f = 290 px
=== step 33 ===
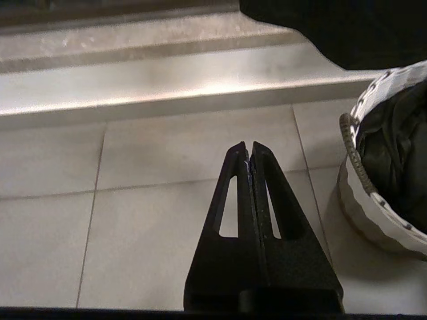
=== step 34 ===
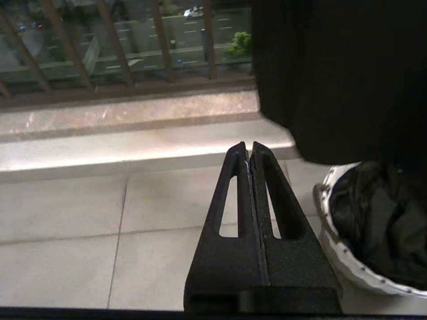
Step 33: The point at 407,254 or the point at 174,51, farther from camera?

The point at 174,51

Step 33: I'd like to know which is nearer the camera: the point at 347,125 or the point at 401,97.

The point at 347,125

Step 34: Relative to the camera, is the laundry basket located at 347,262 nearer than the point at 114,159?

Yes

